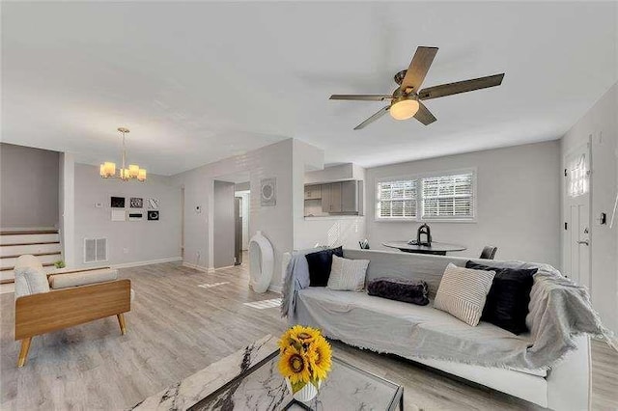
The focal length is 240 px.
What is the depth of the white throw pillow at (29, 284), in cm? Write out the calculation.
Edge pixels: (14, 283), (48, 283)
Real span ≈ 29.9 cm
Span in pixels = 48 - 14 = 34 px
Depth = focal length * real span / span in pixels = 240 * 29.9 / 34 = 211.1 cm
